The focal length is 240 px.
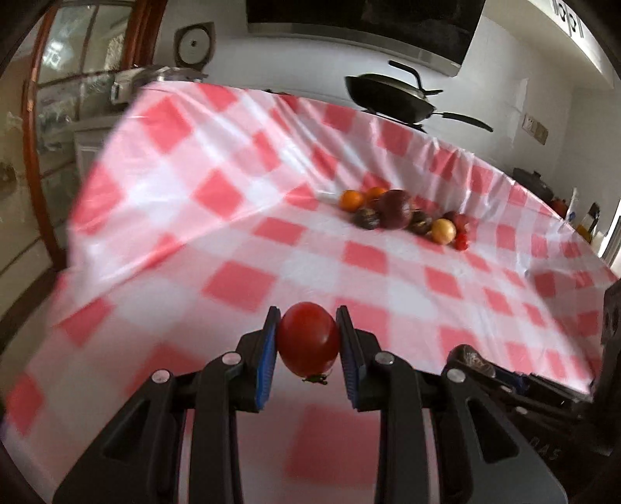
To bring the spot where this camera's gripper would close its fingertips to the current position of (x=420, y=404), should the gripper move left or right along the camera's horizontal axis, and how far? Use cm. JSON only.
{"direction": "right", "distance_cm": 3.3}

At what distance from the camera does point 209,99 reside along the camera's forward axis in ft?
0.737

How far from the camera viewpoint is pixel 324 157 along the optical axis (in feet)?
1.394

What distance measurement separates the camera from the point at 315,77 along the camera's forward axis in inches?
32.23

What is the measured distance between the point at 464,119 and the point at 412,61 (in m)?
0.406

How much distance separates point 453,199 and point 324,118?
0.303 meters

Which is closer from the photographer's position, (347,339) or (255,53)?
(347,339)

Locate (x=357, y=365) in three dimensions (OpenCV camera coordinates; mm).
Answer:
(17, 39, 77)

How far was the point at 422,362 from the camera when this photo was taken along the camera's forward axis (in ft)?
0.584

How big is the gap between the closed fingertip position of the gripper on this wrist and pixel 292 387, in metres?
0.058

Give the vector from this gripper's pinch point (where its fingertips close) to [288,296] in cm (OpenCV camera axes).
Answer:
(-1.9, 0.2, 8.4)

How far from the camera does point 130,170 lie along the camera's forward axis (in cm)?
16.7

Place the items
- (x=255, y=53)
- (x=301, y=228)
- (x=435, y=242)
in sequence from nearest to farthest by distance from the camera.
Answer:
(x=301, y=228)
(x=435, y=242)
(x=255, y=53)

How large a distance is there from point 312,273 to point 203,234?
0.424 feet

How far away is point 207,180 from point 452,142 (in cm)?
102.7

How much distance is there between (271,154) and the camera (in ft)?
1.066

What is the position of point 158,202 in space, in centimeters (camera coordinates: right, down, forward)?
(-15.2, -5.3, 20.2)

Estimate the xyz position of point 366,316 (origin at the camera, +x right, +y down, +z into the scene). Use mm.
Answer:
(53, 56, 214)

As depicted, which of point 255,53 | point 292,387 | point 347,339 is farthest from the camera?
point 255,53

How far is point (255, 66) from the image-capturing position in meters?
0.816

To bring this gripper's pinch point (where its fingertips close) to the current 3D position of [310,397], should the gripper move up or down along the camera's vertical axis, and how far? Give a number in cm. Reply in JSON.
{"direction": "down", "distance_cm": 6.1}

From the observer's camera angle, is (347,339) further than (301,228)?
No

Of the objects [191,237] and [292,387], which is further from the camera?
[191,237]

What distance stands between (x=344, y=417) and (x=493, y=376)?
0.362 ft

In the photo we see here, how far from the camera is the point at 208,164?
250 mm

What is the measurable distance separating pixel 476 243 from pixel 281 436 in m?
0.509

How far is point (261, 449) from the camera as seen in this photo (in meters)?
0.105
